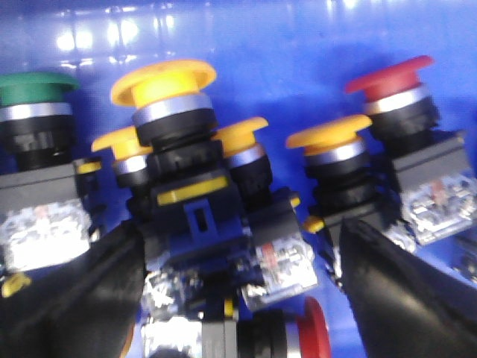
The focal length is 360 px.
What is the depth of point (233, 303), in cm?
12.1
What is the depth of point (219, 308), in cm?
11.8
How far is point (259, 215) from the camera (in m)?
0.156
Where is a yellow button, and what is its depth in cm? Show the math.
Location: (159, 81)
Edges: (111, 95), (213, 68)
Size in pixels = sqrt((213 - 111)**2 + (95 - 68)**2) = 106 px
Physical size ~ 3.7 cm
Depth = focal length * physical size / size in pixels = 360 * 3.7 / 106 = 12.6 cm
